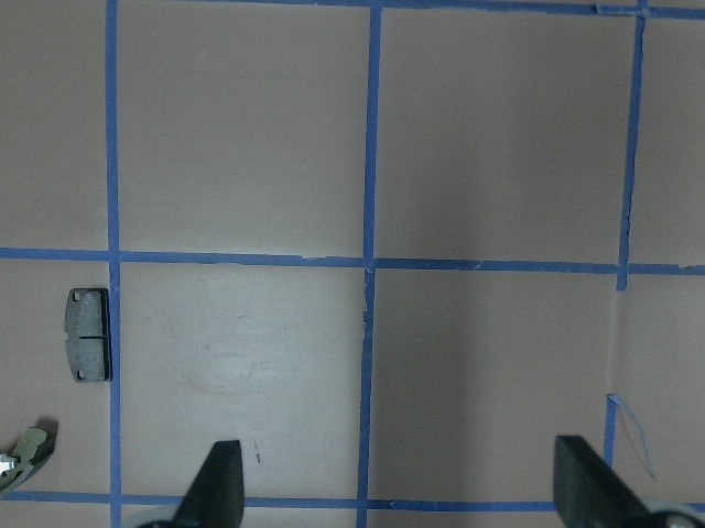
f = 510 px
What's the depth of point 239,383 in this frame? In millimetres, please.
Somewhere near 491 millimetres.
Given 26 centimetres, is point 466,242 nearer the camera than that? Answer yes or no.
No.
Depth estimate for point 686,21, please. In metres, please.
Roughly 0.469 metres.
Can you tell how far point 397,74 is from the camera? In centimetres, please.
Looks like 47.0 centimetres.
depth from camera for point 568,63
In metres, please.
0.471 metres or so.
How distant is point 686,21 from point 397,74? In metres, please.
I'd say 0.273 metres.
